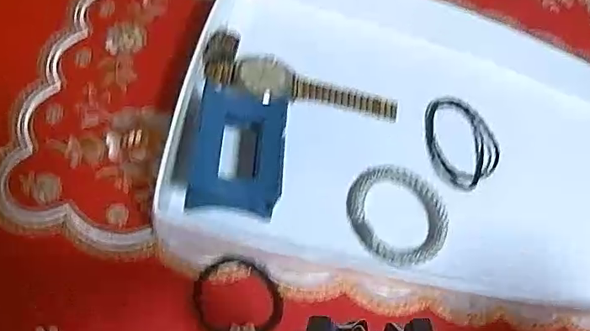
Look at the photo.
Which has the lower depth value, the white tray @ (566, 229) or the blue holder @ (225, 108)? Between the white tray @ (566, 229) and the blue holder @ (225, 108), the one more in the foreground is the blue holder.
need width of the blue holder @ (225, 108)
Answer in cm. The true width of the blue holder @ (225, 108) is 4.6 cm.
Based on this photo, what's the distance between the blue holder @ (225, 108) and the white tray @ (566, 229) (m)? From the blue holder @ (225, 108) to the white tray @ (566, 229) it is 0.242 m.
